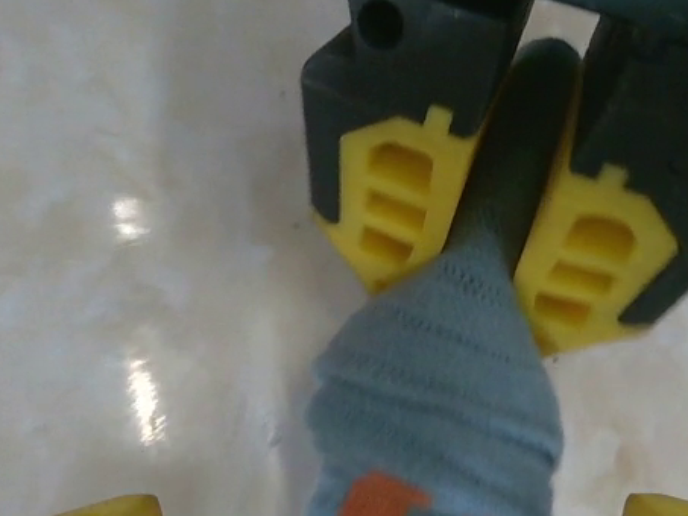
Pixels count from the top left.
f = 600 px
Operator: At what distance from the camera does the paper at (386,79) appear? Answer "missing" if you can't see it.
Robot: missing
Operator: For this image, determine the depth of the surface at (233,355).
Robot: 140 mm
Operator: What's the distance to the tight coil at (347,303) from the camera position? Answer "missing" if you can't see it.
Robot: missing
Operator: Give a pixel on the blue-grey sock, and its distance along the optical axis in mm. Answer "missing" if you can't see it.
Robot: (435,401), 100 mm
